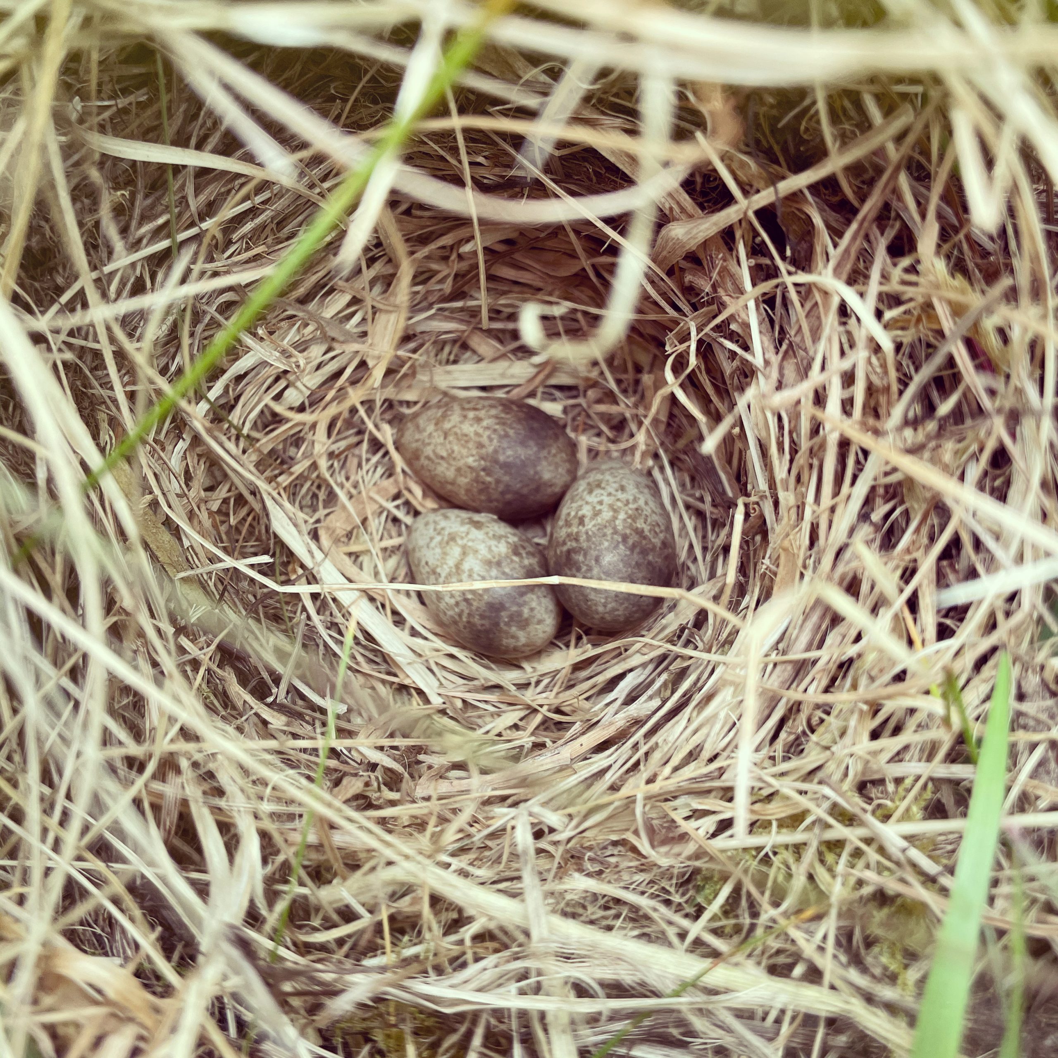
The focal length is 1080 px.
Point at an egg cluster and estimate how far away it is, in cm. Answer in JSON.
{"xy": [524, 488], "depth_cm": 13.6}
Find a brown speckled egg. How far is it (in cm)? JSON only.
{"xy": [490, 454], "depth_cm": 13.3}
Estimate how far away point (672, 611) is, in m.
0.133
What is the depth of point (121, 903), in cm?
10.3
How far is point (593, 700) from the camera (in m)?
0.132
